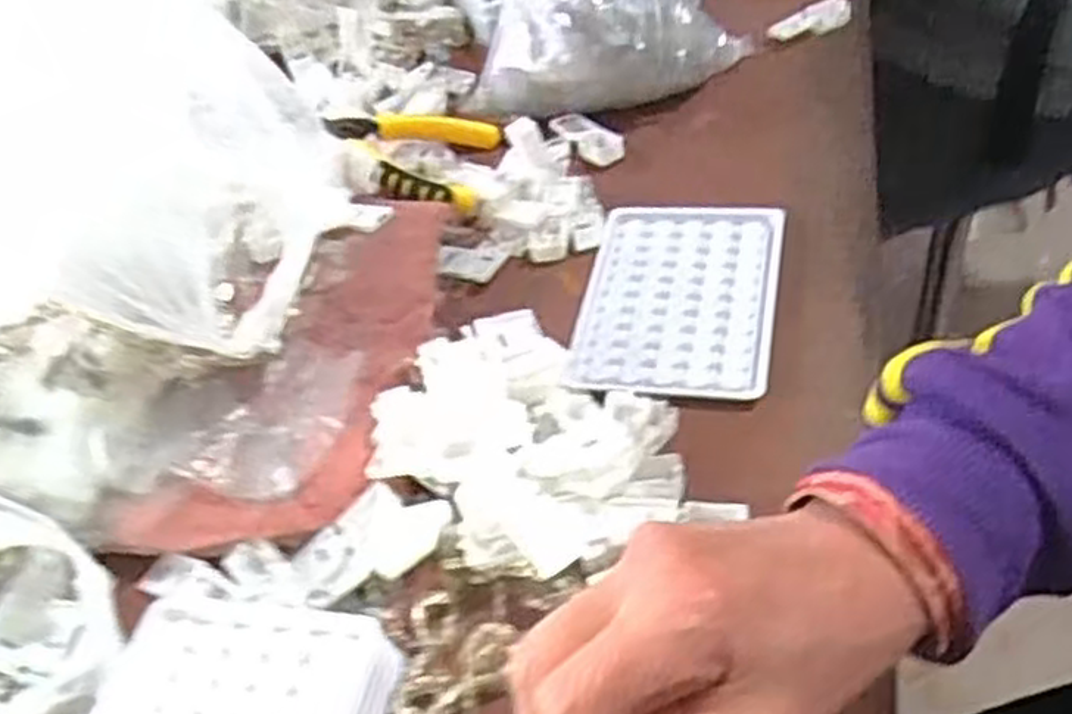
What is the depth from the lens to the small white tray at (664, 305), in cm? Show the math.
Edges: (578, 309), (776, 309)
Actual span across the view ≈ 10.0 cm
Span in pixels = 776 - 578 = 198 px
Focal length ≈ 1010 px
Distance = focal length × actual span / span in pixels = 1010 × 10.0 / 198 = 51.0 cm
